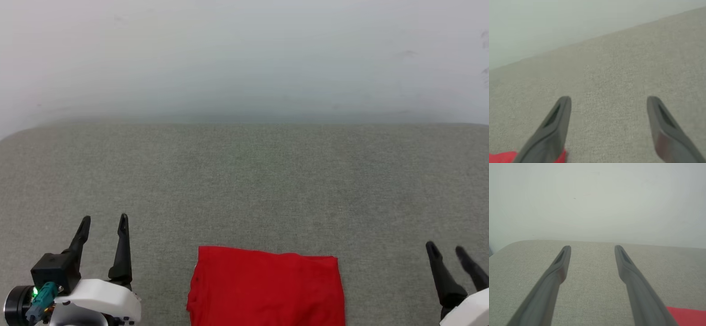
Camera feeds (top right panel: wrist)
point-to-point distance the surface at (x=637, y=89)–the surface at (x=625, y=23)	0.428 m
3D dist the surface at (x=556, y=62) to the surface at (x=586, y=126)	0.232 m
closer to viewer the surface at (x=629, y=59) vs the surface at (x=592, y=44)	the surface at (x=629, y=59)
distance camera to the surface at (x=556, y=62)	0.459 m
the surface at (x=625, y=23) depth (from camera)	0.657 m
